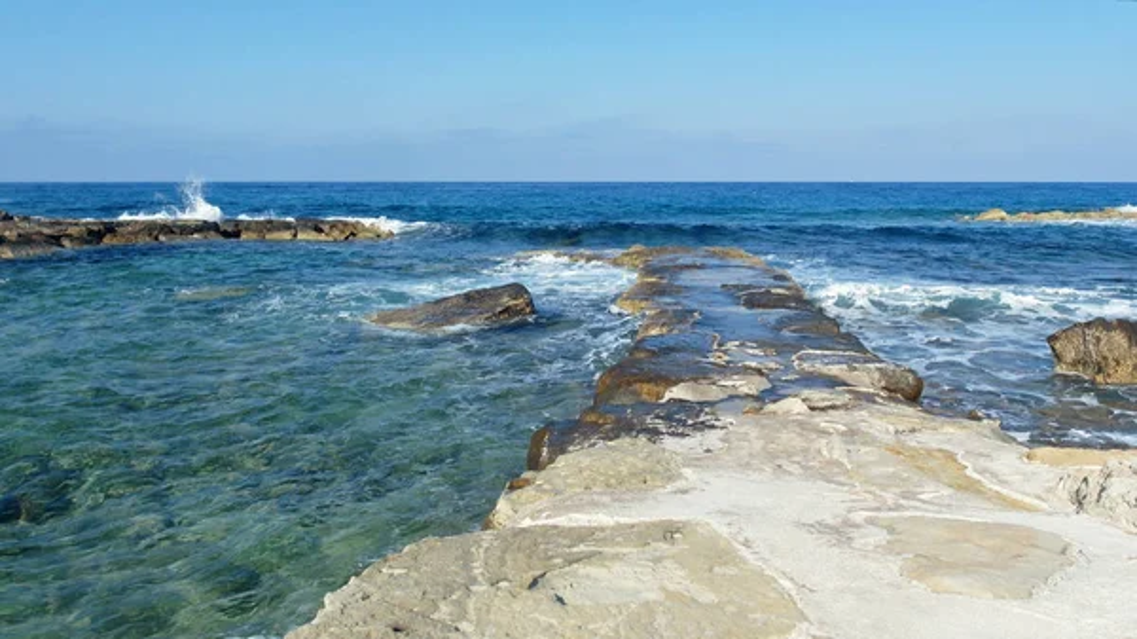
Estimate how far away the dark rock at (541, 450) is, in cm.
642.2
